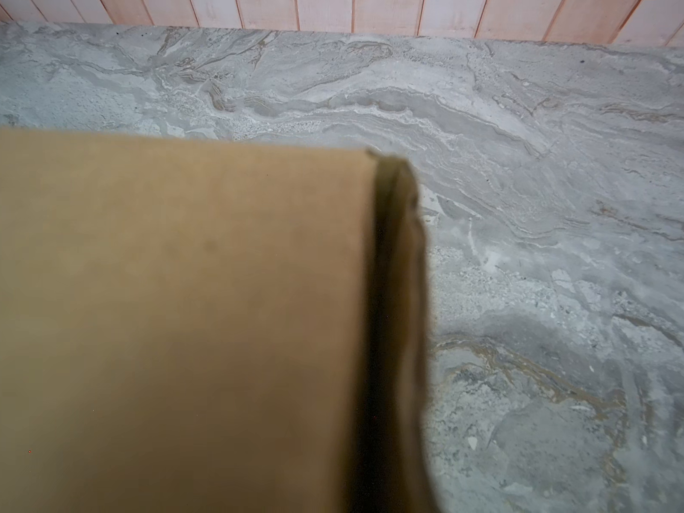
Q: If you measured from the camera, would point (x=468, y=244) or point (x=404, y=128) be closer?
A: point (x=468, y=244)
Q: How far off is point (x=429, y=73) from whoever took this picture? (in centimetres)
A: 30.9
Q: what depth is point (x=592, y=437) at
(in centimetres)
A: 17.2
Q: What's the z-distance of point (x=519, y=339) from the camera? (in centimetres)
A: 19.4
